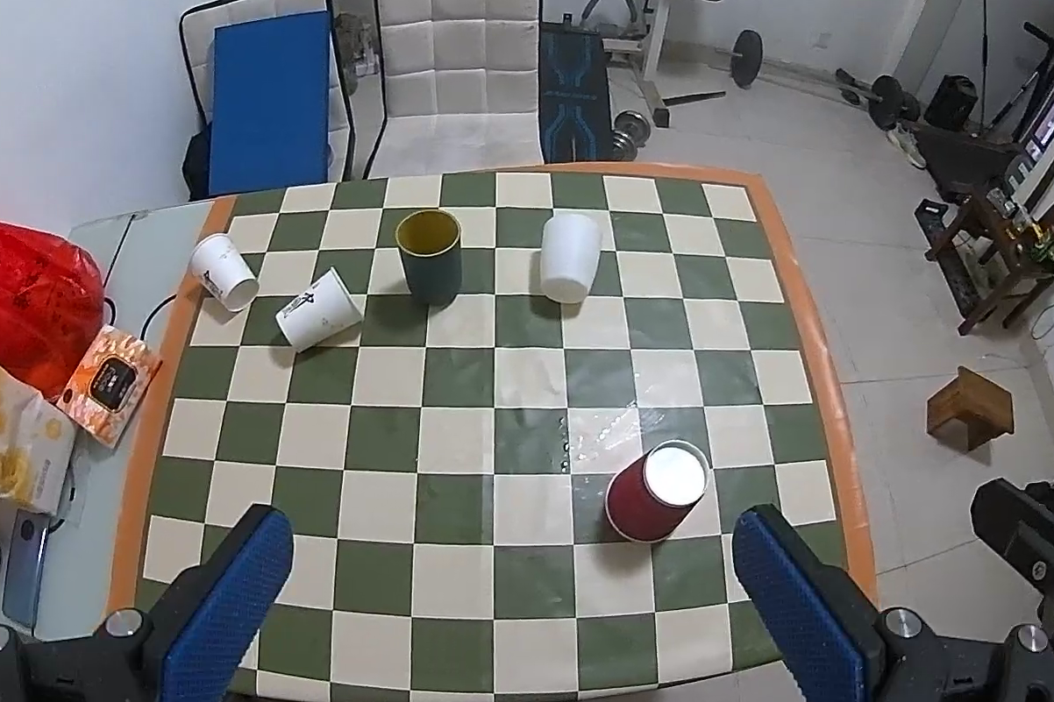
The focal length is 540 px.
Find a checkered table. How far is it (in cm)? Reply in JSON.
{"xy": [508, 613], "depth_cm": 49.4}
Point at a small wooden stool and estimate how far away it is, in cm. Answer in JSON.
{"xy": [970, 410], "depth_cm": 124.1}
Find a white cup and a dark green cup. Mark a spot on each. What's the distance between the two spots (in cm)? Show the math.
White cup: at (567, 258), depth ~ 63.2 cm
Dark green cup: at (428, 255), depth ~ 57.5 cm
Difference across the image ~ 15.7 cm
Depth difference = 63.2 - 57.5 = 5.7 cm
Straight-line distance = sqrt(difference across the image**2 + depth difference**2) = sqrt(15.7**2 + 5.7**2) = 16.7 cm
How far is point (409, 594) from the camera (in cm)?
50.0
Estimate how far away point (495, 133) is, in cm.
131.2
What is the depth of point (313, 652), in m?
0.462
